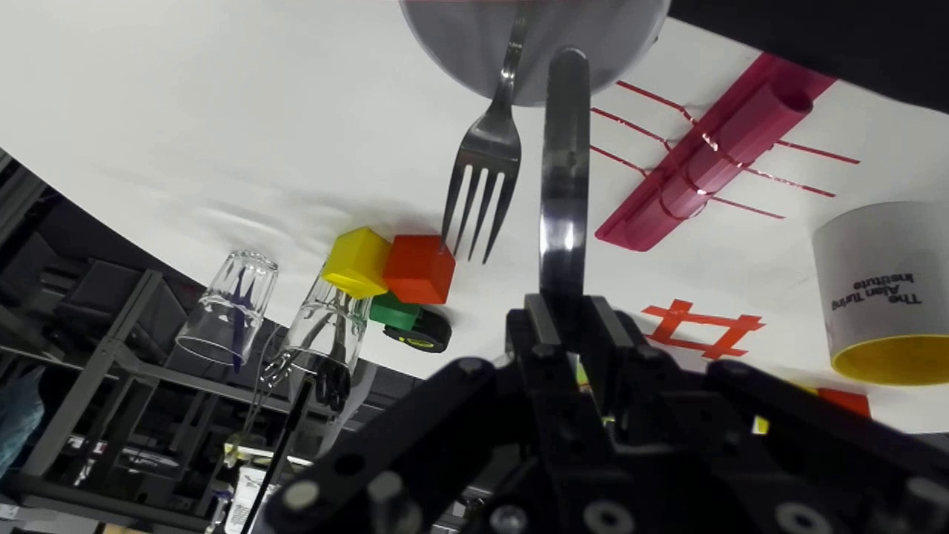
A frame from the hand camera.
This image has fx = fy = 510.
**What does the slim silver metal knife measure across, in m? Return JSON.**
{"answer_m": 0.015}

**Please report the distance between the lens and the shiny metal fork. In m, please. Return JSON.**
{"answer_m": 0.198}

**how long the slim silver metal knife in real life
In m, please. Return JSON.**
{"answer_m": 0.079}

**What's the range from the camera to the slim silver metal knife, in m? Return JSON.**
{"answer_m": 0.161}

